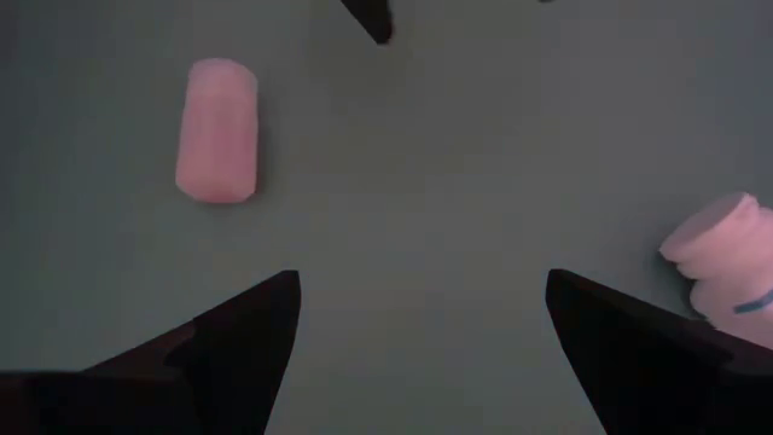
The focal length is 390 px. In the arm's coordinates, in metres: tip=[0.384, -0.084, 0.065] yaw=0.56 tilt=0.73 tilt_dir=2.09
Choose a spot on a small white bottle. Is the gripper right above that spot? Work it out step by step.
Small white bottle: pixel (219, 131)
Spot straight below the gripper: (409, 319)
Gap right in the picture ≈ -0.083 m
Gap up in the picture ≈ 0.075 m
Picture right, in the arm's axes = (cos(yaw), sin(yaw)) = (cos(0.56), sin(0.56)) = (0.847, 0.531)
Picture up, in the arm's axes = (-sin(yaw), cos(yaw)) = (-0.531, 0.847)
Move = gap right · picture right + gap up · picture up = -0.083 · (0.847, 0.531) + 0.075 · (-0.531, 0.847) = (-0.110, 0.019) m
Goal = tip + move = (0.384, -0.084) + (-0.110, 0.019) = (0.274, -0.065) m
Length of the move = √((-0.110)² + 0.019²) = 0.112 m
Lined up (within 0.02 m)? 0.112 ≥ 0.02, so no
